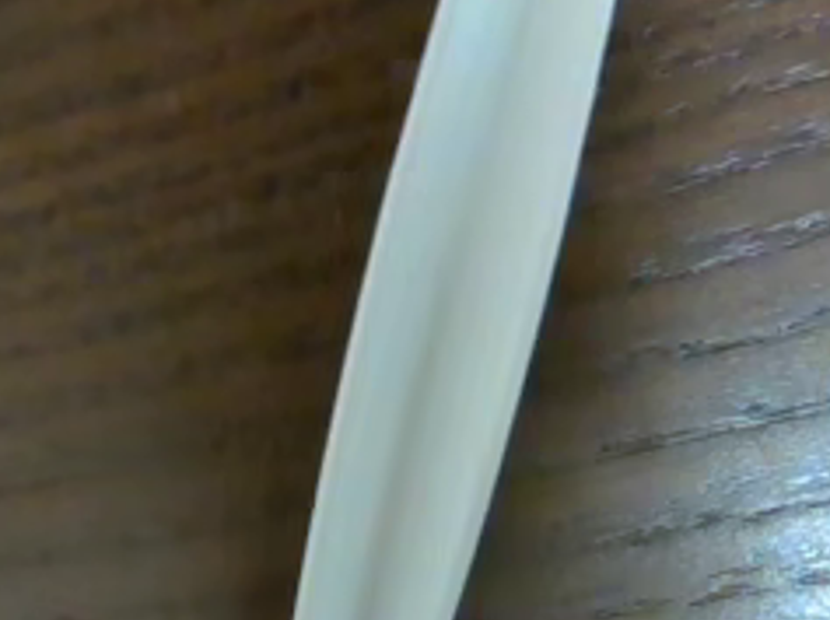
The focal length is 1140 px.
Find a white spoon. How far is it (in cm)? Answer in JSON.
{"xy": [513, 50], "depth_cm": 7.1}
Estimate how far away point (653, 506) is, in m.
0.083
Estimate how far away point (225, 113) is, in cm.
7.4
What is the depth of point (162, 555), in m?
0.088
